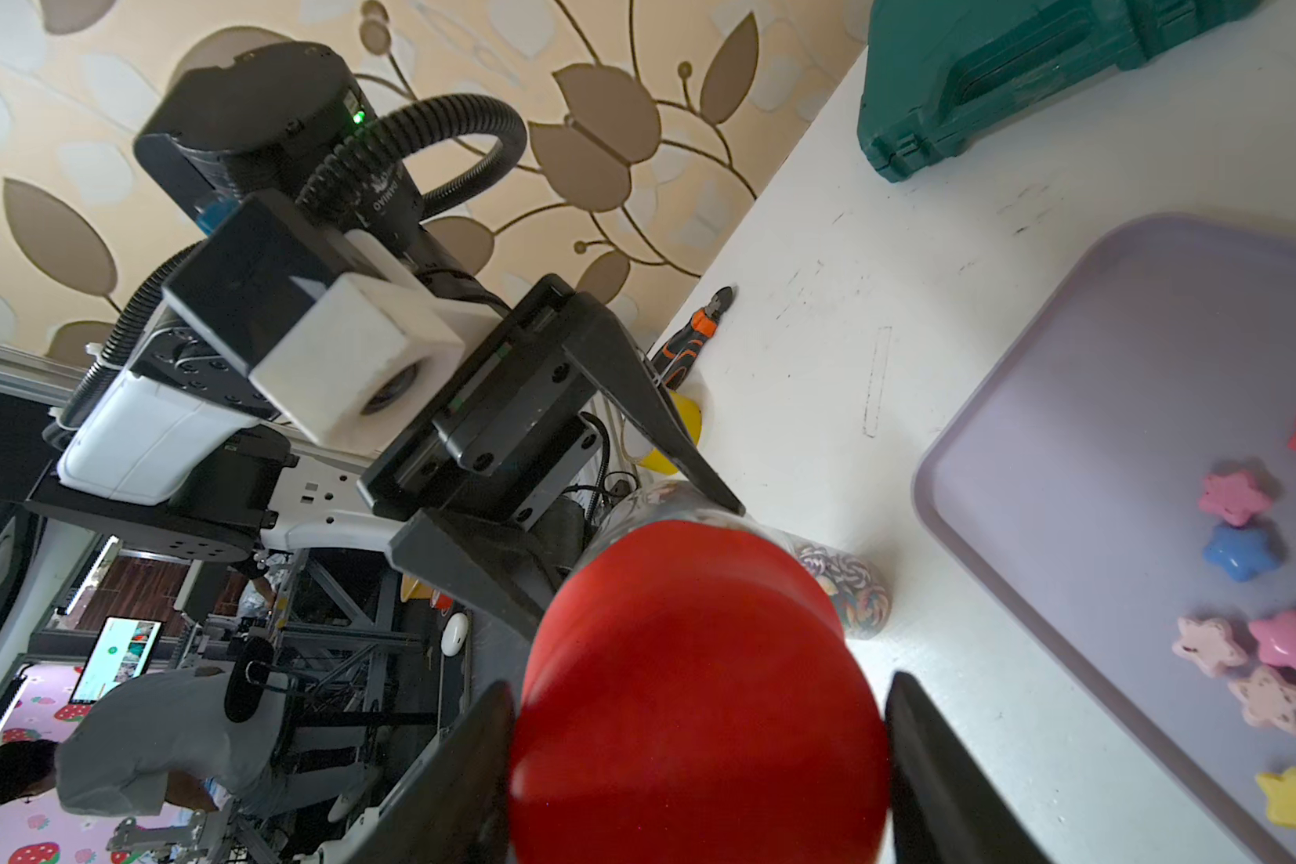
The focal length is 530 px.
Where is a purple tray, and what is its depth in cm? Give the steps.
Pixel: (1208, 328)
Opposite edges: (1166, 215), (1166, 767)
Size in pixels = 767 - 215 = 552 px
Actual size: about 26.9 cm
Distance = focal length * actual size / size in pixels = 530 * 26.9 / 552 = 25.8 cm
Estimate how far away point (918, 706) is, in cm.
8.5
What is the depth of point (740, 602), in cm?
9.1
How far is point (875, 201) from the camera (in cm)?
48.5
